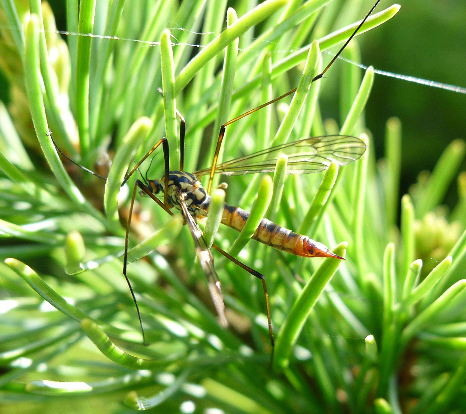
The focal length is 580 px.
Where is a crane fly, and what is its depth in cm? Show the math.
Location: (237, 217)
Edge pixels: (125, 253), (364, 150)
Span in pixels = √((364 − 125)² + (253 − 150)²) = 260 px
Actual span ≈ 2.2 cm
Distance from the camera = focal length × actual span / span in pixels = 580 × 2.2 / 260 = 4.9 cm
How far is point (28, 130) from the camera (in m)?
0.05
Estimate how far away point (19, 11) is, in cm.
4.1
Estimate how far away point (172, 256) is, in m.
0.06
